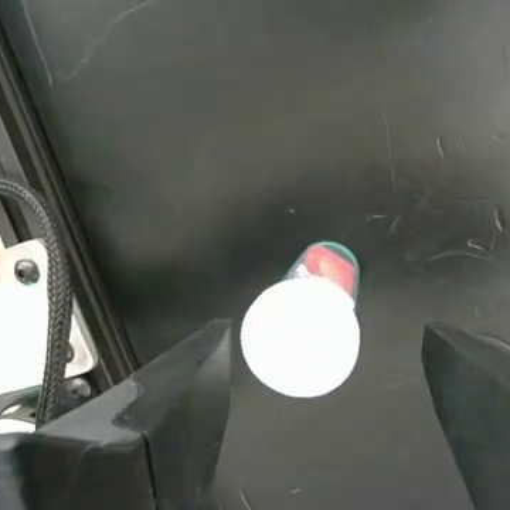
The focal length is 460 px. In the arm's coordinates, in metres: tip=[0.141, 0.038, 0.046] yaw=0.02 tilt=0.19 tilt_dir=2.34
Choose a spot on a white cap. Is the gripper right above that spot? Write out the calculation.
White cap: at (299, 327)
Spot straight below the gripper: (331, 339)
Offset right in the picture ~ -0.008 m
Offset up in the picture ~ 0.003 m
Picture right, in the arm's axes = (cos(yaw), sin(yaw)) = (cos(0.02), sin(0.02)) = (1.000, 0.020)
Picture up, in the arm's axes = (-sin(yaw), cos(yaw)) = (-0.020, 1.000)
Move = offset right * picture right + offset up * picture up = -0.008 * (1.000, 0.020) + 0.003 * (-0.020, 1.000) = (-0.008, 0.003) m
Goal = tip + move = (0.141, 0.038) + (-0.008, 0.003) = (0.133, 0.041) m
Length of the move = sqrt((-0.008)**2 + 0.003**2) = 0.009 m
Lined up (within 0.02 m)? 0.009 < 0.02, so yes
